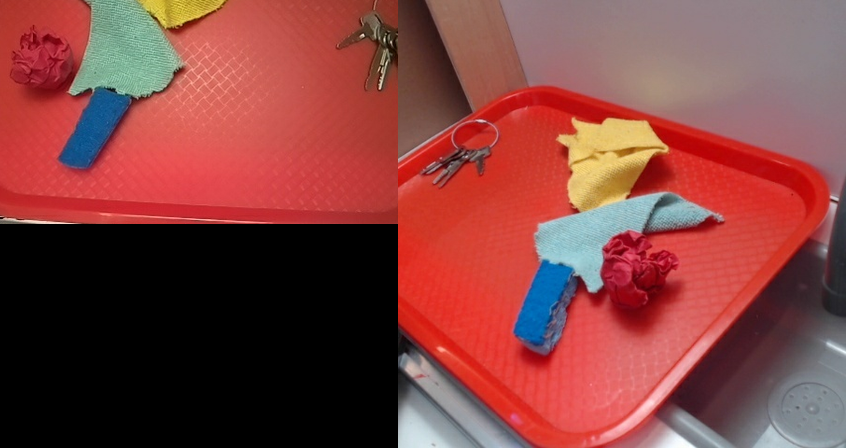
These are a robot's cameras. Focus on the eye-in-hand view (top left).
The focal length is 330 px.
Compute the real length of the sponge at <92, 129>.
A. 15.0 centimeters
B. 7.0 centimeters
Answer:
B
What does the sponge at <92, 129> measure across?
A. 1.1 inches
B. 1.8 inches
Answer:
A
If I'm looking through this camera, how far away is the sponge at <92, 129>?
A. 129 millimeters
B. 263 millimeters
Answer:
B
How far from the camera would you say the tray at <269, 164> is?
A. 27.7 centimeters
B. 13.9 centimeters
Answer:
A
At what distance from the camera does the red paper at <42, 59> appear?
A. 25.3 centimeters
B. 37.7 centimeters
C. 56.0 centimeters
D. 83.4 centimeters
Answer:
A
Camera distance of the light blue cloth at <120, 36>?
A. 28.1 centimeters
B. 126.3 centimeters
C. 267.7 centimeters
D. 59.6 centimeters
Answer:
A
